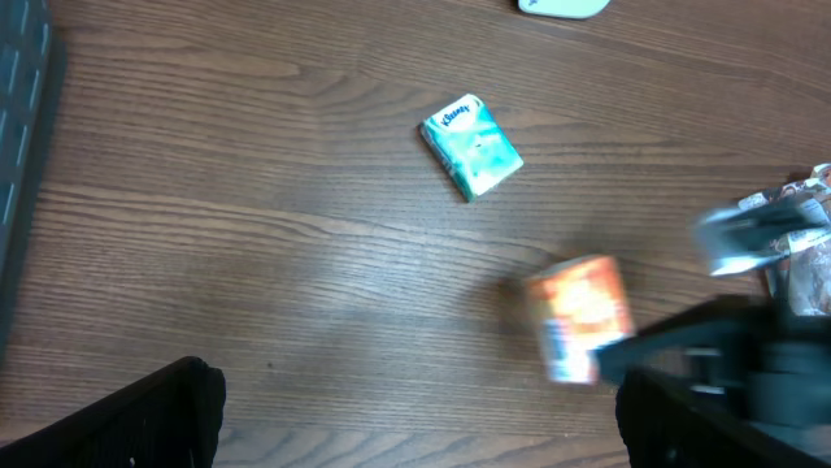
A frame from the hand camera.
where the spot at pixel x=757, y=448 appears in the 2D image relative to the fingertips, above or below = below
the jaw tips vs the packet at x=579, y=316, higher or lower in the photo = lower
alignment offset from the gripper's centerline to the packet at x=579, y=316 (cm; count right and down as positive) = 11, 10
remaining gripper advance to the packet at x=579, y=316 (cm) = 16
